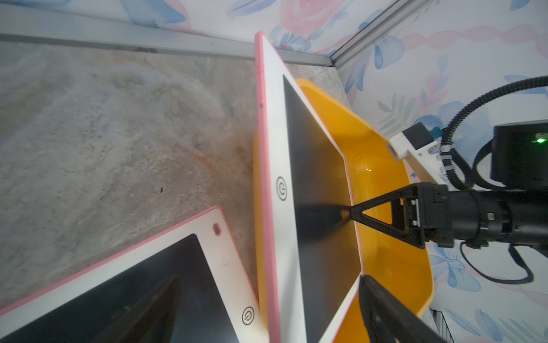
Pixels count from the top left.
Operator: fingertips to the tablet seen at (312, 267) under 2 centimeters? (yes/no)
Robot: no
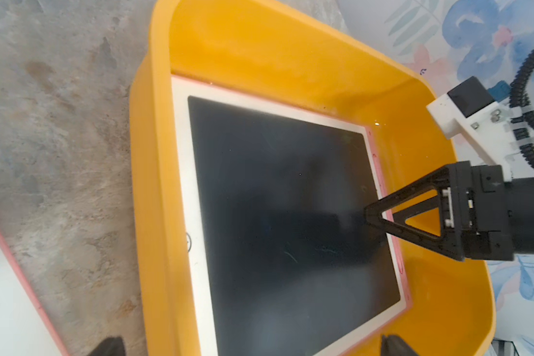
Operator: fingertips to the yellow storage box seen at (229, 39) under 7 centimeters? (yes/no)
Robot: no
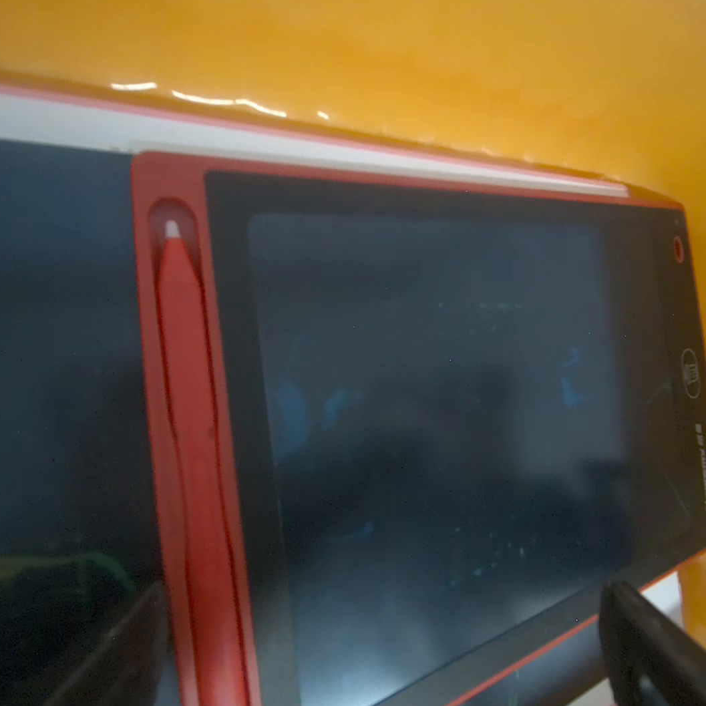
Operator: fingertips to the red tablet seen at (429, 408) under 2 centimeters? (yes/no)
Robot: no
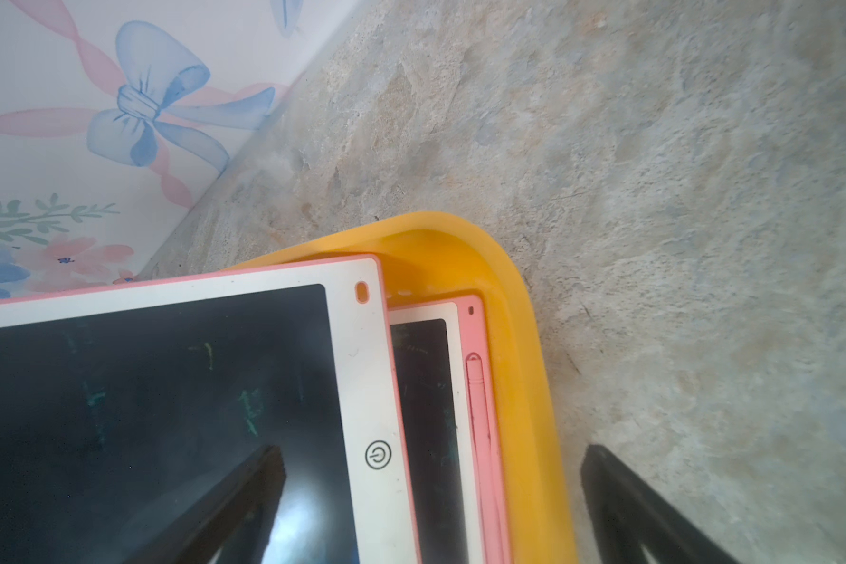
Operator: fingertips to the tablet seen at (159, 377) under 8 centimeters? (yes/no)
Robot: no
